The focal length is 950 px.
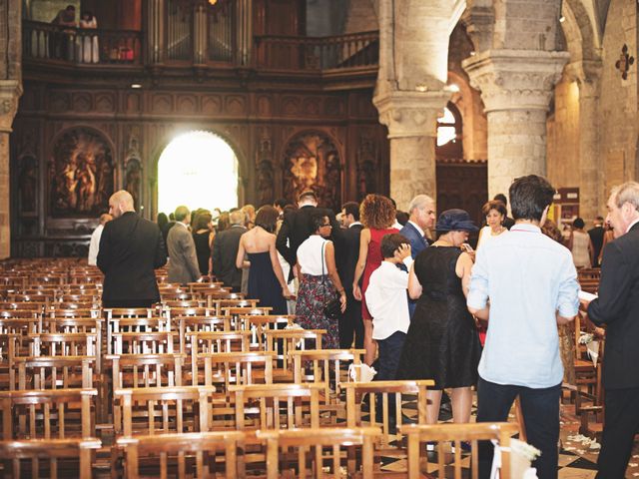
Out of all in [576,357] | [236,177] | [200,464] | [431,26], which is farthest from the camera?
[236,177]

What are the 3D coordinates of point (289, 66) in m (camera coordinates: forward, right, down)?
(23.77, -0.76, -4.34)

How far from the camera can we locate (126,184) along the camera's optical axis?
2303 cm

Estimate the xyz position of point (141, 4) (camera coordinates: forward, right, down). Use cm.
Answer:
(2380, -447, -590)

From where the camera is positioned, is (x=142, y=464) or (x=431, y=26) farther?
(x=431, y=26)

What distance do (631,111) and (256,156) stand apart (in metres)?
8.88

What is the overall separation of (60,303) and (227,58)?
1495cm

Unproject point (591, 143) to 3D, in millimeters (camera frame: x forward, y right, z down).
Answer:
(22938, 6575, -2328)

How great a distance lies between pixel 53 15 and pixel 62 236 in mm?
8949

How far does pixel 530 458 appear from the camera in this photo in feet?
11.6

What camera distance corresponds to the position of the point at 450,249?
612 cm

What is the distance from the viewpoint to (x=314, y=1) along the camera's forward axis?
91.0ft

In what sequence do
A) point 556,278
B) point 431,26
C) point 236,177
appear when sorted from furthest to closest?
1. point 236,177
2. point 431,26
3. point 556,278

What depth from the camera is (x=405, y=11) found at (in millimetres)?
20250

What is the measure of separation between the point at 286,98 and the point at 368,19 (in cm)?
433

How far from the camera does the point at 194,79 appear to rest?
23.3 meters

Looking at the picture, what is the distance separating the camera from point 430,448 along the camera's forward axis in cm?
691

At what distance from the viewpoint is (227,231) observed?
12.2 metres

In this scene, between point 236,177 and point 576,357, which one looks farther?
point 236,177

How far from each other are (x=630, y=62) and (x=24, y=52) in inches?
541

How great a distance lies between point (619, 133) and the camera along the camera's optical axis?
2195 cm

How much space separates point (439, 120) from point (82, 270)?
17.7 m
